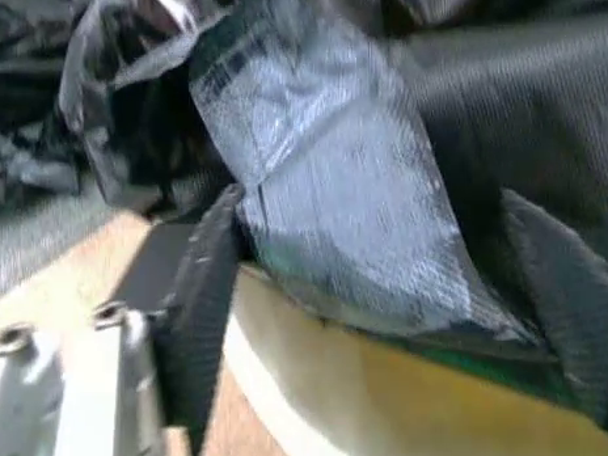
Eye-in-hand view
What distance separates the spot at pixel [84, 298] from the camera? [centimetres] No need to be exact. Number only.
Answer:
62
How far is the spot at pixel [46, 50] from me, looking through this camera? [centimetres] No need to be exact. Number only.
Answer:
75
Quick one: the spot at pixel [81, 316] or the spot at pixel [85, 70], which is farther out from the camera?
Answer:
spot at pixel [85, 70]
